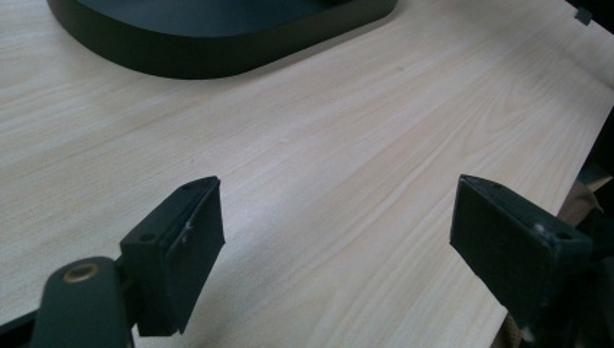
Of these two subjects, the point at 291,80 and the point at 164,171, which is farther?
the point at 291,80

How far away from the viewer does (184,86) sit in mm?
176

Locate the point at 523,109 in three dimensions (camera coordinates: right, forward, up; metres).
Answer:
(0.184, 0.266, 0.055)

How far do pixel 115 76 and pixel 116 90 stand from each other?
10mm

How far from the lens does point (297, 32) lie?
0.201m

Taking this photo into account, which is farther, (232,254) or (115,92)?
(115,92)

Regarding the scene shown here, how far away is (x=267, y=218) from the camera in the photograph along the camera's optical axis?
0.151 meters

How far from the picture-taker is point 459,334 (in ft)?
0.486

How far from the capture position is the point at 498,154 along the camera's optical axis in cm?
22.5

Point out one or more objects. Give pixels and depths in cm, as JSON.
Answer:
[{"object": "tray", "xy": [219, 50], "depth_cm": 16.8}]

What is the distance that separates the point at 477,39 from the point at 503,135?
123 millimetres

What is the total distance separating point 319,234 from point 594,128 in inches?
11.61

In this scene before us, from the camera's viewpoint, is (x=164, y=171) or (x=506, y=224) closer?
(x=506, y=224)

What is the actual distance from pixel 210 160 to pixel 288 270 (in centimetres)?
6.6

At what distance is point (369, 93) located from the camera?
8.59 inches

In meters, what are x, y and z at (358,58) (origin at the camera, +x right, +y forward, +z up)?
(0.038, 0.234, 0.086)

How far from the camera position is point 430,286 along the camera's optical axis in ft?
0.513

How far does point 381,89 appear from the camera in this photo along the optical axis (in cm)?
22.4
